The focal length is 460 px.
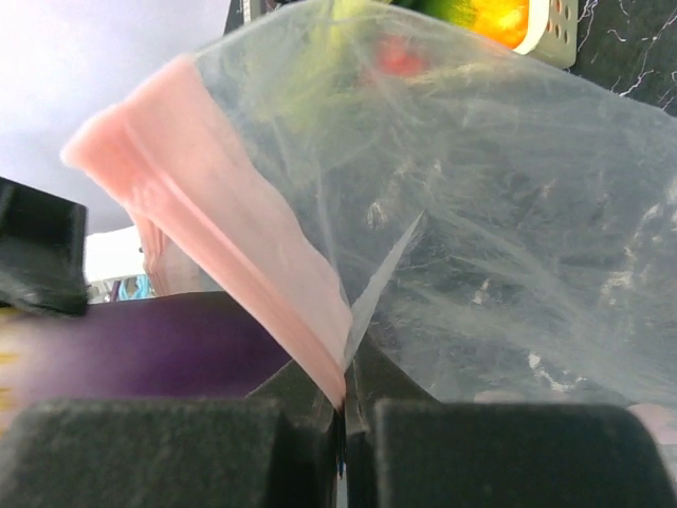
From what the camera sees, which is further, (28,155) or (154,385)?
(28,155)

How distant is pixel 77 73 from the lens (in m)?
0.608

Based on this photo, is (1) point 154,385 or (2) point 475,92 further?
(2) point 475,92

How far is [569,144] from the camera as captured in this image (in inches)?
11.78

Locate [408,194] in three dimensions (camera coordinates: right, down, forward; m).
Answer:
(0.051, -0.044, 0.334)

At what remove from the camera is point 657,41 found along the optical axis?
27.1cm

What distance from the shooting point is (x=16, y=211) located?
154 mm

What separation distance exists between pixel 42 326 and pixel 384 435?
0.110 metres

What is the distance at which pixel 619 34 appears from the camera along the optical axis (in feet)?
0.936

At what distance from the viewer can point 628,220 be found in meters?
0.286

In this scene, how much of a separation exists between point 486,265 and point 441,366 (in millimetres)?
81

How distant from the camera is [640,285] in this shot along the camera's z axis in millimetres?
286

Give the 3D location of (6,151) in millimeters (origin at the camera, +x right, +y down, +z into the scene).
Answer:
(-445, -137, 621)

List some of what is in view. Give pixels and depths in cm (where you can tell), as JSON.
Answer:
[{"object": "eggplant", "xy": [153, 344], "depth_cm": 12.5}, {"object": "clear zip-top bag", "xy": [555, 233]}]

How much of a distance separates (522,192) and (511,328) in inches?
3.81

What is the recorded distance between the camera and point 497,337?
0.328 metres

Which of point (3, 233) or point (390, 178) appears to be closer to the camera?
point (3, 233)

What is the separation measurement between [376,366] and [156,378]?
6.2 centimetres
